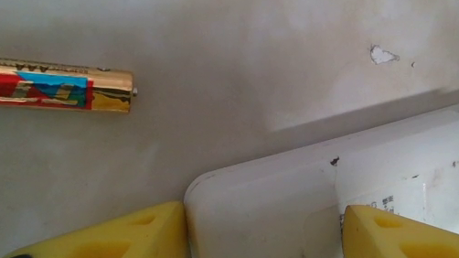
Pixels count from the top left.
Is this statement false or true: the white plastic remote control is not to the left of the gold battery near x=54, y=90?

true

If you packed items into a bag while scanning the picture left to right, would the white plastic remote control go in after the gold battery near x=54, y=90?

yes

